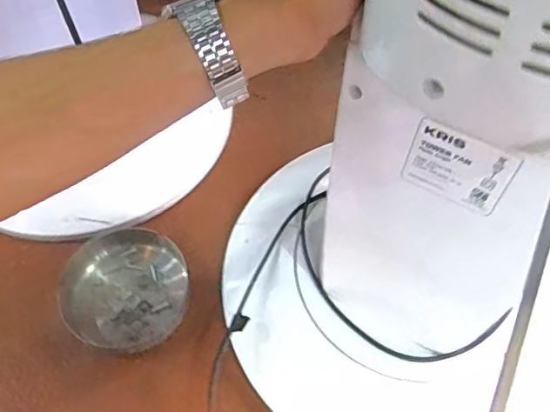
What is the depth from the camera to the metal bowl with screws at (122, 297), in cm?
50.5
